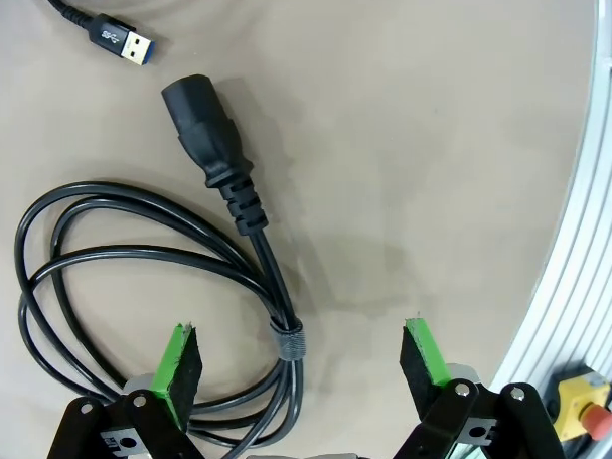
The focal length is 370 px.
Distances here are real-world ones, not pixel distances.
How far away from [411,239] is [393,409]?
102 mm

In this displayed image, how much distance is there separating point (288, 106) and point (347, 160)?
0.110ft

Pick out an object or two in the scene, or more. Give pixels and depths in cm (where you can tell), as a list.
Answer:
- beige table (433, 139): 14.8 cm
- power cord coil (132, 252)

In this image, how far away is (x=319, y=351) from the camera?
0.176m

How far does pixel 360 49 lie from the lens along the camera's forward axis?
13.8cm

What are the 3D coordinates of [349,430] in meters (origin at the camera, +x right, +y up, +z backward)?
(0.026, -0.118, -0.192)

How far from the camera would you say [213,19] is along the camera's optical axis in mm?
132

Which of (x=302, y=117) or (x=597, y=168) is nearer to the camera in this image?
(x=302, y=117)

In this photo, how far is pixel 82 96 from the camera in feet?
0.454

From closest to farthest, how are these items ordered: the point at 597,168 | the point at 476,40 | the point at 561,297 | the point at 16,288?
the point at 476,40, the point at 16,288, the point at 597,168, the point at 561,297

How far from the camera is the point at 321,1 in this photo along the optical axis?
0.431 ft

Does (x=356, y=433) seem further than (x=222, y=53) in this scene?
Yes

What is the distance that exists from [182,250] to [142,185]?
3.5 centimetres

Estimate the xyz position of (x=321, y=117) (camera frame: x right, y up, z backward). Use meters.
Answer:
(0.006, 0.046, -0.145)

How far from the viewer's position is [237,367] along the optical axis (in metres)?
0.177

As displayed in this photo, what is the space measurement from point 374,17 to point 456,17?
3.8 centimetres

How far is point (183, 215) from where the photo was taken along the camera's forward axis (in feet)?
0.486

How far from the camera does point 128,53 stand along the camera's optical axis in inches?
5.07
